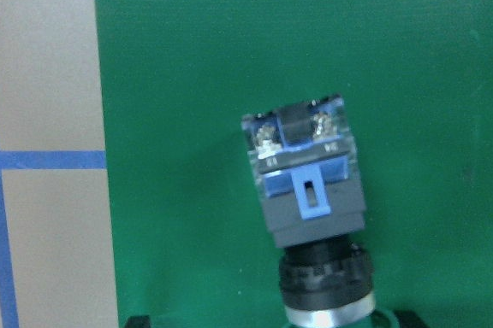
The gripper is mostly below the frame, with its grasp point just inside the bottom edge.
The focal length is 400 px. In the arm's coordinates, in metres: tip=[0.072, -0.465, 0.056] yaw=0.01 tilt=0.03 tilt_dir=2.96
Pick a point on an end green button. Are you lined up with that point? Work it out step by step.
End green button: at (310, 196)
Spot straight below the gripper: (268, 322)
Error right in the picture ≈ 0.013 m
Error up in the picture ≈ 0.056 m
Picture right, in the arm's axes = (cos(yaw), sin(yaw)) = (cos(0.01), sin(0.01)) = (1.000, 0.010)
Picture up, in the arm's axes = (-sin(yaw), cos(yaw)) = (-0.010, 1.000)
Move = error right × picture right + error up × picture up = 0.013 × (1.000, 0.010) + 0.056 × (-0.010, 1.000) = (0.012, 0.056) m
New position = tip + move = (0.072, -0.465) + (0.012, 0.056) = (0.084, -0.409) m
Length of the move = √(0.012² + 0.056²) = 0.057 m
Lined up (within 0.02 m)? 0.057 ≥ 0.02, so no
